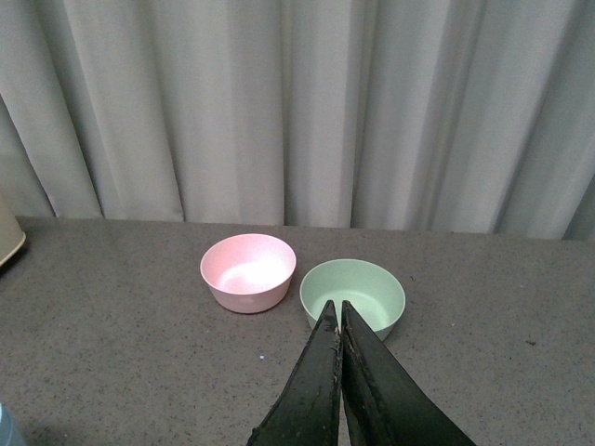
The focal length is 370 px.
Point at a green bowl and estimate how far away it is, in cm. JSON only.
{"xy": [353, 293], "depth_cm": 47.5}
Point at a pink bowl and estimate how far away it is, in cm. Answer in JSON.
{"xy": [248, 270], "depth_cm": 52.2}
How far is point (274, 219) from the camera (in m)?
0.642
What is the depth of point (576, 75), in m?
0.510
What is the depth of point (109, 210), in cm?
64.9
